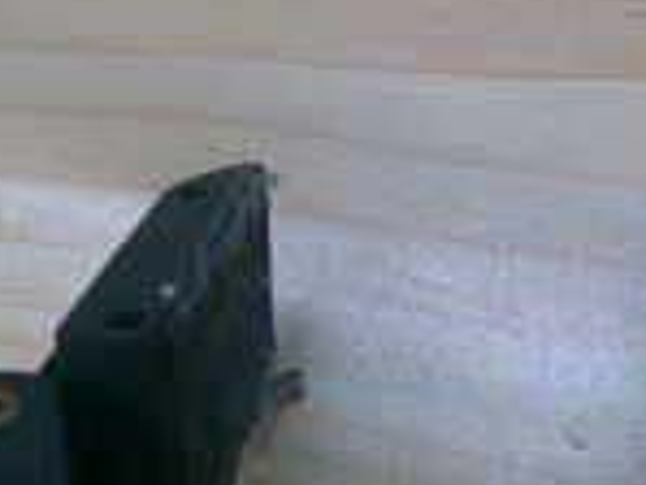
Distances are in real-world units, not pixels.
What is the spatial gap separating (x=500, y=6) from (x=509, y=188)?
30 mm

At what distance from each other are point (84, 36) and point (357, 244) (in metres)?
0.050

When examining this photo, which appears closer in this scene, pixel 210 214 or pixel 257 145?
pixel 210 214

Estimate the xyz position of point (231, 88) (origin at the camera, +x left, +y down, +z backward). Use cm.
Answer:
(1.2, -2.1, -12.7)

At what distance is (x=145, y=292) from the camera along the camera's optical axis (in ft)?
0.237

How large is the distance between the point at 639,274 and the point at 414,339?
0.092 feet

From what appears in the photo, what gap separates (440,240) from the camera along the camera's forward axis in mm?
114

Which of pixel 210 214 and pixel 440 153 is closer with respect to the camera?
pixel 210 214

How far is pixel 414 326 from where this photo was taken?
109 mm

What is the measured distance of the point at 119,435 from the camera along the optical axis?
0.227 feet

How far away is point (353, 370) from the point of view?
0.353ft

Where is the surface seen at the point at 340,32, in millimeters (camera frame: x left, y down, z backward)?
(-3, -29, -130)

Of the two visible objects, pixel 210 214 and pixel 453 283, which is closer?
pixel 210 214

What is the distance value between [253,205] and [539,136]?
4.7 centimetres

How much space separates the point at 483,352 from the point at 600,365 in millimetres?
13

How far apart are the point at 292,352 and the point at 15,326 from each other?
3.3cm

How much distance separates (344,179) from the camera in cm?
11.9

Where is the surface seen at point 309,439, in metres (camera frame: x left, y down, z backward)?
(0.001, 0.021, -0.104)

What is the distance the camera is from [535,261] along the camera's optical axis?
0.365ft

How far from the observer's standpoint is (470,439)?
0.336 feet

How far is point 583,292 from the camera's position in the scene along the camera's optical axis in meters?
0.109
